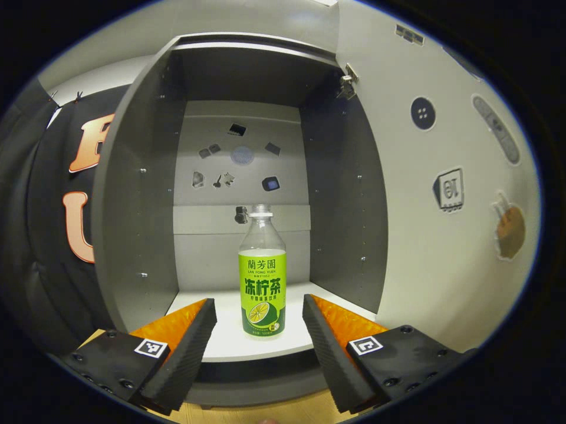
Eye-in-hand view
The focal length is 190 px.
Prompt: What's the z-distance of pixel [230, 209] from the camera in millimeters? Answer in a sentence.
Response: The estimated depth of pixel [230, 209] from the camera is 435 mm.

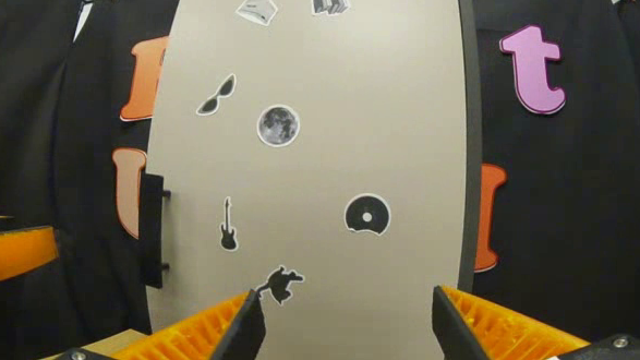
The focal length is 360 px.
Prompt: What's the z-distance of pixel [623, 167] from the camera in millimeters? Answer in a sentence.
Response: The estimated depth of pixel [623, 167] from the camera is 675 mm.

